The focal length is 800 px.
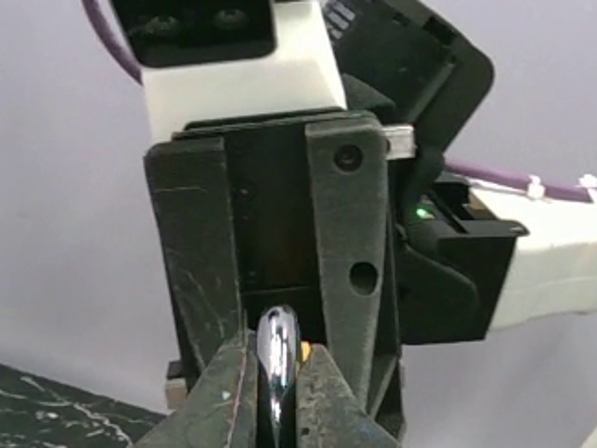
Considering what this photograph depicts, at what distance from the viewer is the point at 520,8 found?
2.247 ft

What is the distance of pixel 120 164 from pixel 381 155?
56.6 cm

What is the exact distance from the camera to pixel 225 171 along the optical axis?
22.0 centimetres

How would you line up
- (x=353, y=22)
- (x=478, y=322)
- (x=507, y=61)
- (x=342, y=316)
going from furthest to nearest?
(x=507, y=61)
(x=478, y=322)
(x=353, y=22)
(x=342, y=316)

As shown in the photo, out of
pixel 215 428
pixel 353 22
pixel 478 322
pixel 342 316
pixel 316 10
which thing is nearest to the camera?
pixel 215 428

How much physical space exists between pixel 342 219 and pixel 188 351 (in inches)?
2.36

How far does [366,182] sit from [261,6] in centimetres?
5.5

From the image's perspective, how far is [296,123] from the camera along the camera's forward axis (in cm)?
22.8

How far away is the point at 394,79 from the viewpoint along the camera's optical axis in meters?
0.29

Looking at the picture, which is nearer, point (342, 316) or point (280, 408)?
point (280, 408)

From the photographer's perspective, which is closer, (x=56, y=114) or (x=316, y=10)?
(x=316, y=10)

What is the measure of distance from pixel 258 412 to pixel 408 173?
21.8 cm

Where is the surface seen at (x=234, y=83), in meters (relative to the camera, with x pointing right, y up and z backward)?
(-0.019, 0.041, -0.236)

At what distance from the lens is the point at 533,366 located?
0.83 metres

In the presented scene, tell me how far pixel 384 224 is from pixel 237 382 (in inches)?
4.26

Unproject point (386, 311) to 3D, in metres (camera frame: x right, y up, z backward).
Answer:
(0.025, -0.025, -0.226)

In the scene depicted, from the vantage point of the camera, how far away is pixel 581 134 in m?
0.72

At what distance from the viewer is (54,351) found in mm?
819

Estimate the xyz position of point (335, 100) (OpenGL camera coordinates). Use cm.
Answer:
(1.1, 3.7, -23.9)

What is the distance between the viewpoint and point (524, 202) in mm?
381

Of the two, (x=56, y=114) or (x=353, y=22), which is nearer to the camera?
(x=353, y=22)

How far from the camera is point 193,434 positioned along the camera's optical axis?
0.319 ft

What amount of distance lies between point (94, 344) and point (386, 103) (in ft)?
2.00
